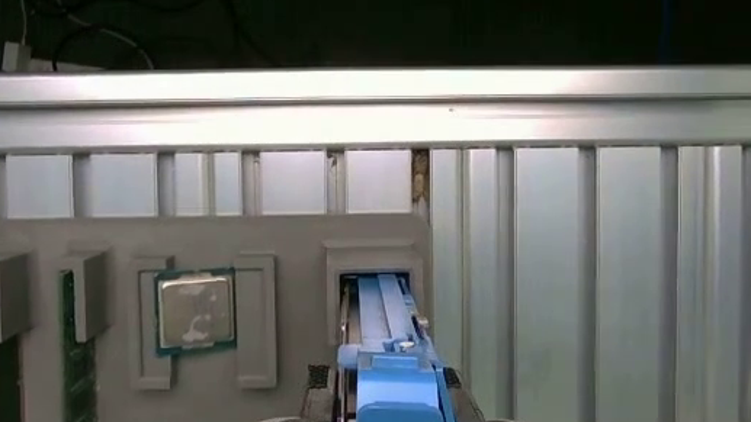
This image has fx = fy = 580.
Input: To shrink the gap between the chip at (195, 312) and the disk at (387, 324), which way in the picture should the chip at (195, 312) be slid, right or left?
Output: Right
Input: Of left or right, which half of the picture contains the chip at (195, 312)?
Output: Left
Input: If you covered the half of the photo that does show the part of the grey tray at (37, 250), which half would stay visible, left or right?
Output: Right
